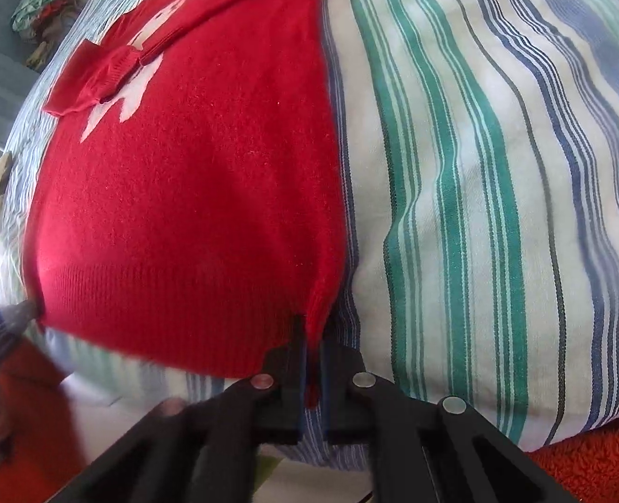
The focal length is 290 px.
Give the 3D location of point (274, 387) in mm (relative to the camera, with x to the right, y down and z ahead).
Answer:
(-9, 36, 72)

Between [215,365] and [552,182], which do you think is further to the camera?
[215,365]

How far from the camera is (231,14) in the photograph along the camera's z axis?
144mm

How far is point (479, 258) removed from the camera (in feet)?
0.260

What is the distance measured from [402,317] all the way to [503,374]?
0.039 m

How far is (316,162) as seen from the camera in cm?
10.7

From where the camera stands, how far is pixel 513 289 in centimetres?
7.3

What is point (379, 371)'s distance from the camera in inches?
3.47

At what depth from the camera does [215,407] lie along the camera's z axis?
64 mm

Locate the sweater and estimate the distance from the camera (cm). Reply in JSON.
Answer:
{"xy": [194, 188], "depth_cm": 12.1}

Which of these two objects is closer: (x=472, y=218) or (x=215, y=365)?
(x=472, y=218)

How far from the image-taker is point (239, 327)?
10.9 centimetres

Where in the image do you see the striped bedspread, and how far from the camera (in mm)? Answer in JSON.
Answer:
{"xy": [495, 161], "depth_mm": 83}

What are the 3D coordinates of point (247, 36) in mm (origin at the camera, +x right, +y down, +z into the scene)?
(-36, -123, 132)

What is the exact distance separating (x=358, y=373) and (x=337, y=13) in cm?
17.2

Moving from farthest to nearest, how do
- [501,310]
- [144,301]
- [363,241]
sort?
[144,301]
[363,241]
[501,310]

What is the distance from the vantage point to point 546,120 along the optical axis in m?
0.078

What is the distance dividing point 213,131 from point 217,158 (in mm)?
16

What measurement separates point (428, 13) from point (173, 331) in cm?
20.0
